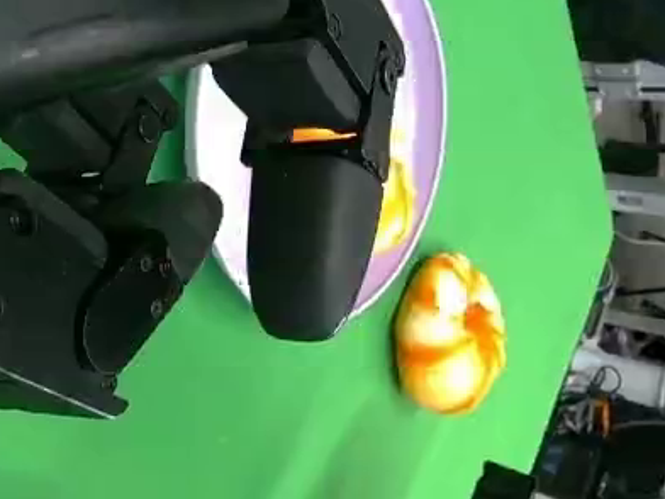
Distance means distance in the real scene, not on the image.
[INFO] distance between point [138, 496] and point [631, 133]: 307.3 centimeters
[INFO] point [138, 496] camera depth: 28.4 centimeters
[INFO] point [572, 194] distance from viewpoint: 66.9 centimeters
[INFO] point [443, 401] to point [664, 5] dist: 70.3 centimeters
